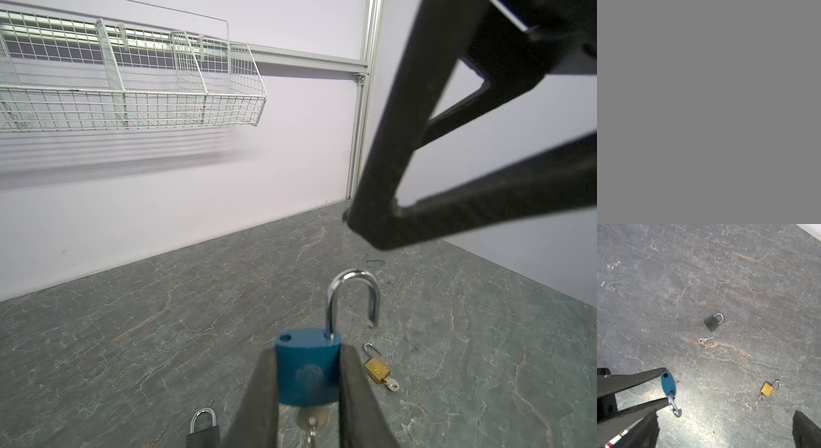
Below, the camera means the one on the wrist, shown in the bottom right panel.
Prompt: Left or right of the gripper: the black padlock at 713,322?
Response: From what I can see, left.

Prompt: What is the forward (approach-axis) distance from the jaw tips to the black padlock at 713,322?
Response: 0.290 metres from the fingertips.

